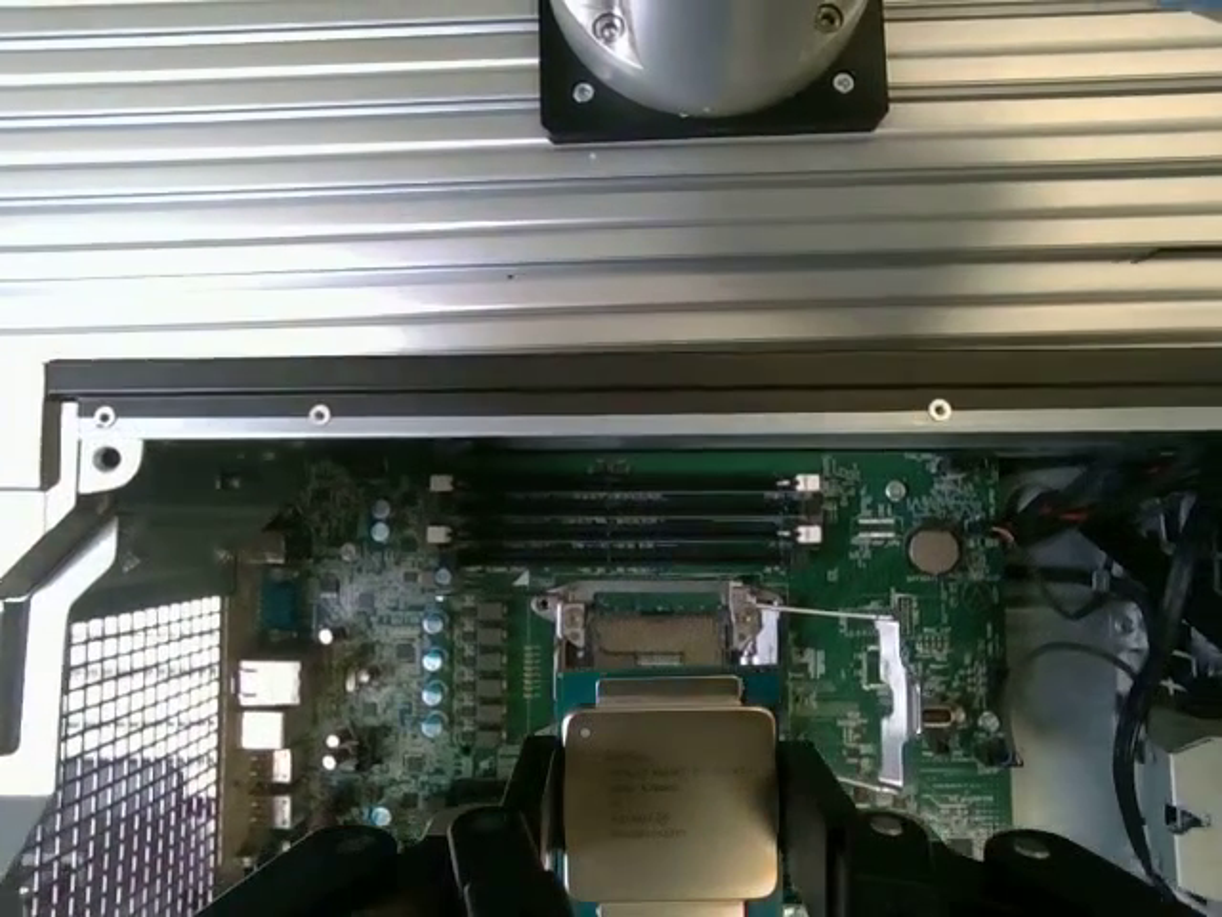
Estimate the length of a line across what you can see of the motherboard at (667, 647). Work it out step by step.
True size: about 30.8 cm
Endpoints: (265, 639), (1004, 654)
Size in pixels = sqrt((1004 - 265)^2 + (654 - 639)^2) = 739 px
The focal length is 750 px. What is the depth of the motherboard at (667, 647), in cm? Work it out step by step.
Distance from the camera = focal length * true size / size in pixels = 750 * 30.8 / 739 = 31.3 cm
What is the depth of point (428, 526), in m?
0.315
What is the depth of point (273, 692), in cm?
29.0
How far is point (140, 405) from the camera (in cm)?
17.3
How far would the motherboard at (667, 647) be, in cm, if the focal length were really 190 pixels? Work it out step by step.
Distance from the camera = focal length * true size / size in pixels = 190 * 30.8 / 739 = 7.9 cm
